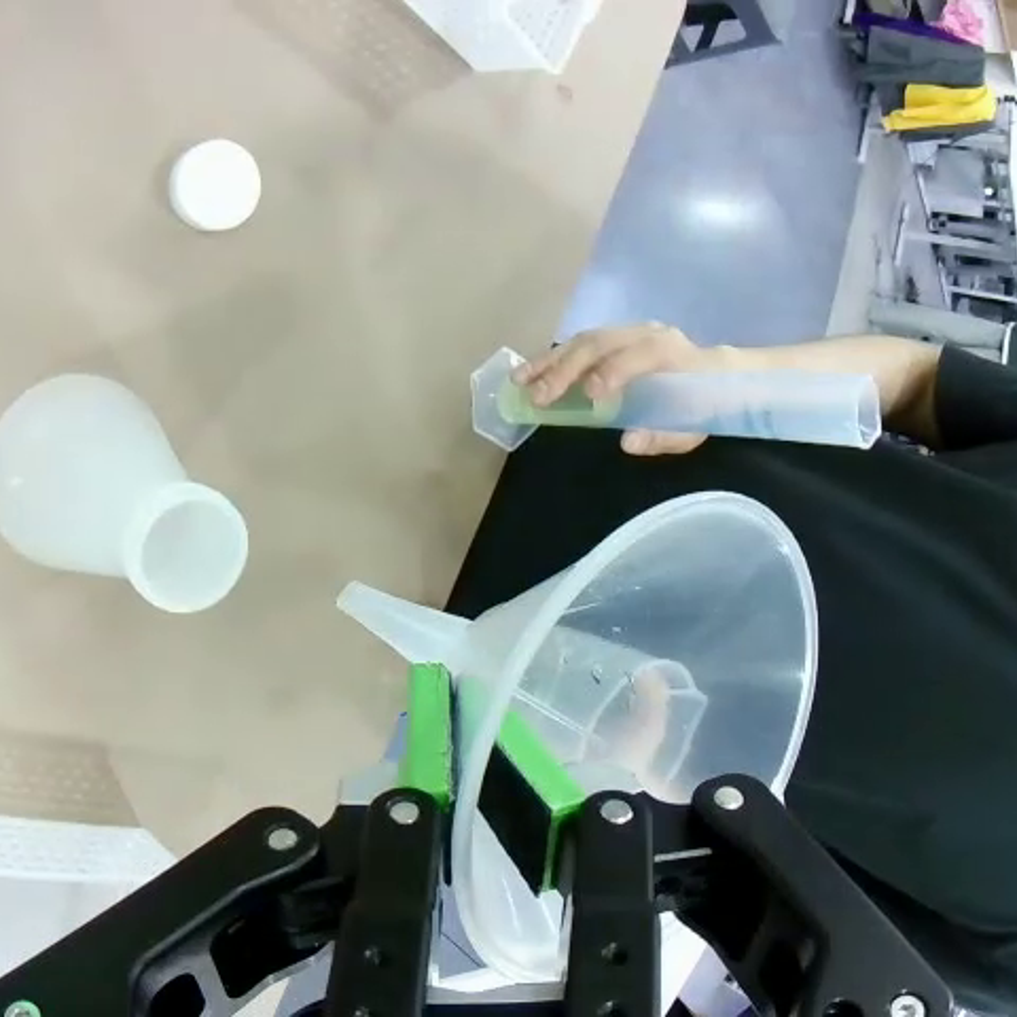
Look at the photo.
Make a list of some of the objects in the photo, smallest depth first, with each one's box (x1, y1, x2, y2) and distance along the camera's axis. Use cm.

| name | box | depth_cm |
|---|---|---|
| white bottle cap | [170, 140, 261, 231] | 38.9 |
| yellow cloth | [884, 85, 998, 131] | 291.4 |

